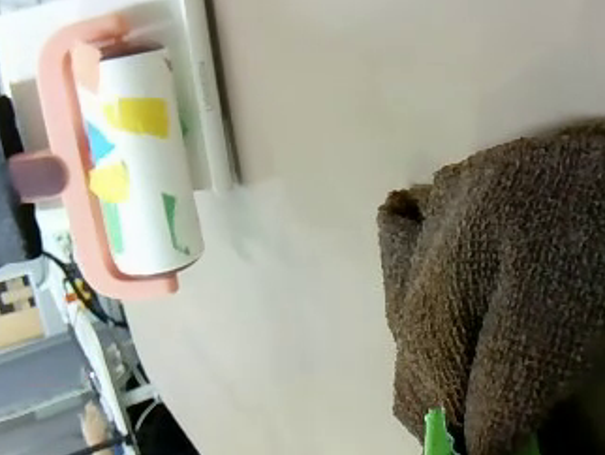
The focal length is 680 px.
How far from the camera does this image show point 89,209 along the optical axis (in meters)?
0.289

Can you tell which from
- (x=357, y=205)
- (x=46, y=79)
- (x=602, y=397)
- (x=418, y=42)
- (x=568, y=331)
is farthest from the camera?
(x=46, y=79)

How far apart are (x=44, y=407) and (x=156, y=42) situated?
5442 millimetres

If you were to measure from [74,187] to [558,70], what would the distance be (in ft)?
0.707

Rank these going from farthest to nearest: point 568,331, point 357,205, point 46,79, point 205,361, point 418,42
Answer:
1. point 205,361
2. point 46,79
3. point 357,205
4. point 418,42
5. point 568,331

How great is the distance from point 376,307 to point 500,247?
12.4 cm

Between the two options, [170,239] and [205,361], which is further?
[205,361]

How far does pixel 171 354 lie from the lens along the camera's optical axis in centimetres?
61.9

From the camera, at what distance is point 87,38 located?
266 mm

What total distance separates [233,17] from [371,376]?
0.158 m

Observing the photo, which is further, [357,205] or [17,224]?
[17,224]

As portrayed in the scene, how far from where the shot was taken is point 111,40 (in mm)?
270

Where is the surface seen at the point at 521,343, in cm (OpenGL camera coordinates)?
(3.9, -2.1, -11.8)

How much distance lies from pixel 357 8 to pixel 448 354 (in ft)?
0.374

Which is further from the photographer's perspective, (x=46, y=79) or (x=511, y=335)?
(x=46, y=79)

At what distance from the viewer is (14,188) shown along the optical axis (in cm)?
28.9

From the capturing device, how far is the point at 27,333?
2.905m

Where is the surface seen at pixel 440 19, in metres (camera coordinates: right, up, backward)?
(0.035, 0.054, -0.169)

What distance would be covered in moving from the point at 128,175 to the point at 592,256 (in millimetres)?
199

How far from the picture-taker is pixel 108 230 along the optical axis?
0.287 m

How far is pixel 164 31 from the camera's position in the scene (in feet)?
0.979

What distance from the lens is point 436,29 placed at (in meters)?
0.172

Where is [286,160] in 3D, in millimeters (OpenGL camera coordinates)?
(-7, 27, -276)
